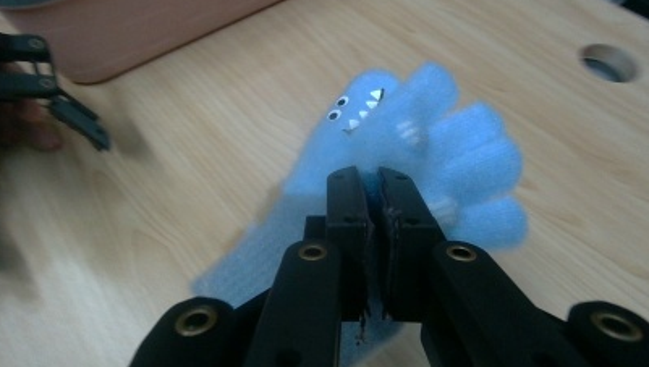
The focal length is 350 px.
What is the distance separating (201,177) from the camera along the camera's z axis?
24.5cm

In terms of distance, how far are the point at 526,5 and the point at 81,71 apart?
0.408 metres

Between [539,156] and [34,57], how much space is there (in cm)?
33.3

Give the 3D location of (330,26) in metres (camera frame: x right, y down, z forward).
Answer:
(0.006, -0.146, 0.325)

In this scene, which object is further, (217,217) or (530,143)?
(530,143)

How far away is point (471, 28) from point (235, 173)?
258 mm

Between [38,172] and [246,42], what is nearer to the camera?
[38,172]

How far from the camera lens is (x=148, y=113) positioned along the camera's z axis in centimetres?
27.2

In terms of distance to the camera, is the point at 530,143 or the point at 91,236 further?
the point at 530,143

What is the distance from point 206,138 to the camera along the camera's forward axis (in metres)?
0.261

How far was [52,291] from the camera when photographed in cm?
20.7

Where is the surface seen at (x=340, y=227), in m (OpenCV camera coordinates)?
(0.004, 0.010, 0.078)

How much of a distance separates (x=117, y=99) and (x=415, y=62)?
0.809 feet

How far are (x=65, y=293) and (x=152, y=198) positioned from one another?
0.072 m

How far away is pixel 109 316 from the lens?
20.1 centimetres

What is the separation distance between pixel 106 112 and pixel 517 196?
310mm

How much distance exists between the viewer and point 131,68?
0.969 ft

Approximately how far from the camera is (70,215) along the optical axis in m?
0.231

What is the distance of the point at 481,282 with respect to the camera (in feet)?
0.203

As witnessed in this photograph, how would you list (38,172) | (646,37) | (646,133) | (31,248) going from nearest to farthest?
(31,248) < (38,172) < (646,133) < (646,37)

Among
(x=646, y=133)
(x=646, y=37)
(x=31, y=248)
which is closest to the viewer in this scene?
(x=31, y=248)

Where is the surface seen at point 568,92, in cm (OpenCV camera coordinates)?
(20.5, -7.6, 28.9)

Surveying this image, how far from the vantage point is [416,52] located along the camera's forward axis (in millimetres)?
310
